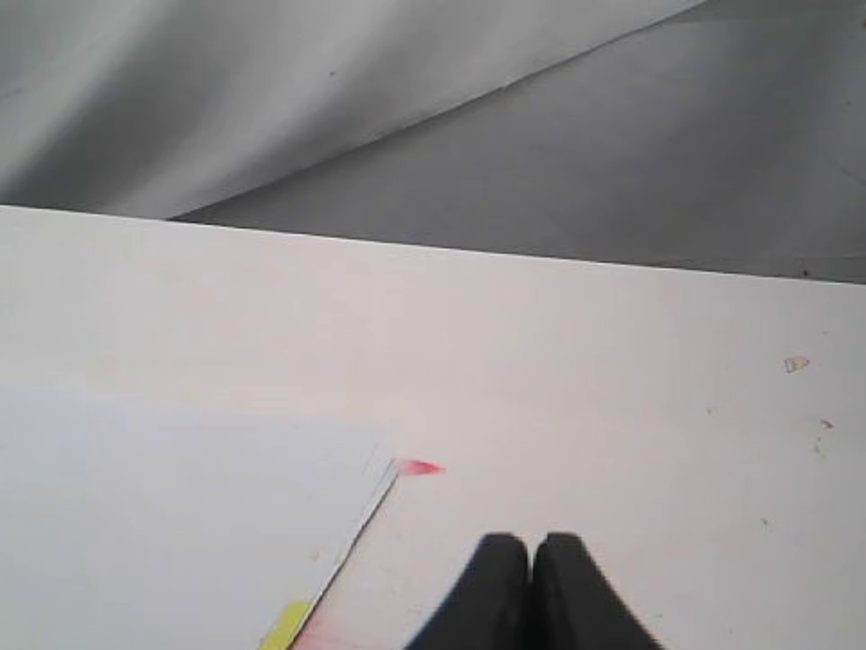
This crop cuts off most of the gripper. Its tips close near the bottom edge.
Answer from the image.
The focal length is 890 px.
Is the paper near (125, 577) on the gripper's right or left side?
Left.
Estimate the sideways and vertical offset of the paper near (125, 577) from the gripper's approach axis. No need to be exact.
168 mm left and 134 mm down.
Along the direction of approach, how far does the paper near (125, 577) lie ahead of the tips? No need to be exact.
235 mm.
